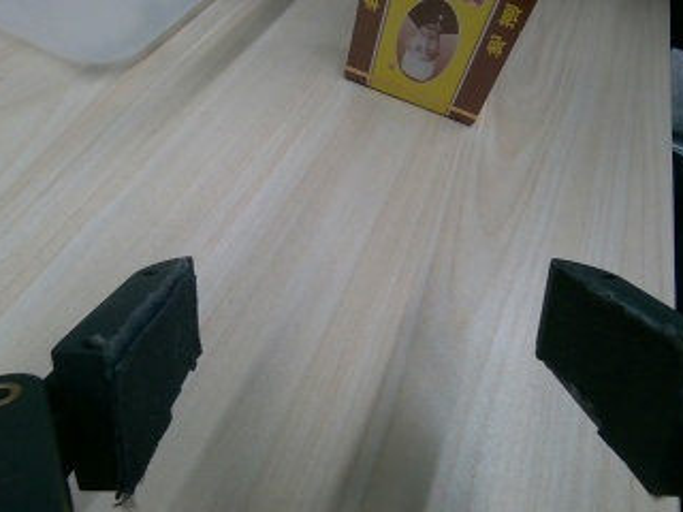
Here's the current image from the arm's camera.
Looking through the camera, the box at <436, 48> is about 17 cm away.
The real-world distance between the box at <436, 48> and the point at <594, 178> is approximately 8 cm.
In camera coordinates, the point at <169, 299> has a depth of 8 cm.
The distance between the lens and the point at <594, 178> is 19 cm.
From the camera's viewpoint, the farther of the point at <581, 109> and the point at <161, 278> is the point at <581, 109>.
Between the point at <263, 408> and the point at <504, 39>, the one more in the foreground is the point at <263, 408>.
